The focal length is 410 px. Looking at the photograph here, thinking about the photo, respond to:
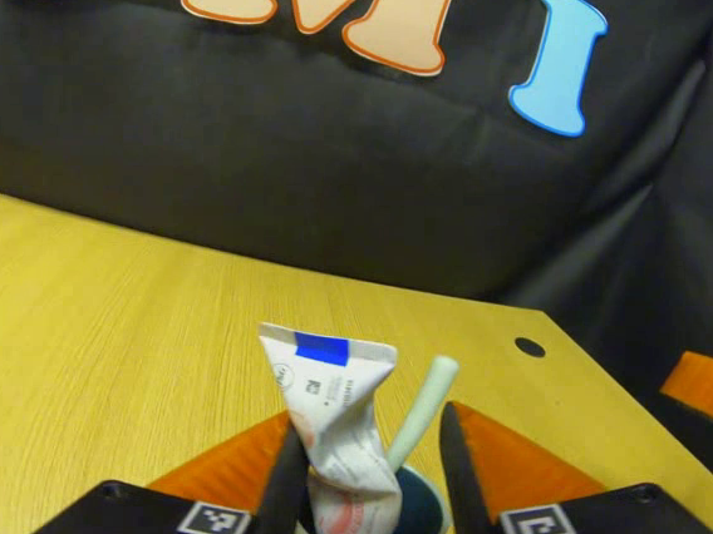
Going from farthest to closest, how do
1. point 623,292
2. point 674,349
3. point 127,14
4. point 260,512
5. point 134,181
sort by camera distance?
point 623,292 > point 674,349 > point 134,181 > point 127,14 > point 260,512

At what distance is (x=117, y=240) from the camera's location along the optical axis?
0.47m

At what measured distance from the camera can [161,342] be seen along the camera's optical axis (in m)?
0.35

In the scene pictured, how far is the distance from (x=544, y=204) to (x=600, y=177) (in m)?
0.13

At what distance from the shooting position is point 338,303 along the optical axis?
0.54 metres

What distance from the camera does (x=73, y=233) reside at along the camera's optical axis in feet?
1.44

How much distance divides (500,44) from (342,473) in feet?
1.87

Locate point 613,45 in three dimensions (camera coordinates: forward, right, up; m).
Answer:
(0.453, 0.408, 0.402)

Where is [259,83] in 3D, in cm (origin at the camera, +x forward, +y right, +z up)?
(43.2, -12.3, 25.1)

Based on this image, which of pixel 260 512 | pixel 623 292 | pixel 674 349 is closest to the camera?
pixel 260 512

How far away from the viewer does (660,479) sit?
314 mm

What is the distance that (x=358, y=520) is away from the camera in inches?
4.88

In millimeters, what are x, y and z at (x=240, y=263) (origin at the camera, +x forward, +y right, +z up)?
(543, -162, 4)

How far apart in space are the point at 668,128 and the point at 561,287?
42.0cm

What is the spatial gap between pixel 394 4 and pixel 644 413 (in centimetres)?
75.7

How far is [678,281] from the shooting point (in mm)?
563

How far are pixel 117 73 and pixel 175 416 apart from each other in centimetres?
44.4

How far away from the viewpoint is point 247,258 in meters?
0.57

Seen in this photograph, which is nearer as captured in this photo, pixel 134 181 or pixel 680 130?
pixel 134 181

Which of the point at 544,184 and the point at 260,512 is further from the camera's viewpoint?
the point at 544,184

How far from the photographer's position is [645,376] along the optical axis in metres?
0.60

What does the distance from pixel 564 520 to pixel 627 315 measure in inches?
31.40

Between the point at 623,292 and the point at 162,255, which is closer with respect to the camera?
the point at 162,255
